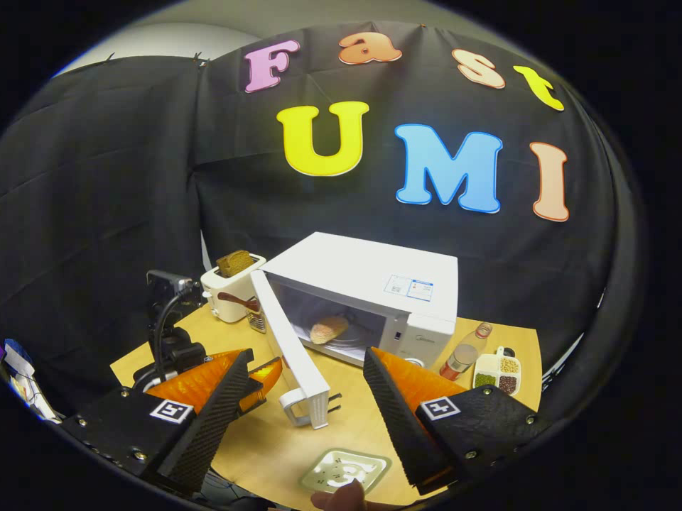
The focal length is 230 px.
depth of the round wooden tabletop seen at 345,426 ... 330 mm
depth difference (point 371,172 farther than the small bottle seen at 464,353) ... 321 mm
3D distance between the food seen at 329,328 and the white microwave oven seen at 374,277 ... 181 mm
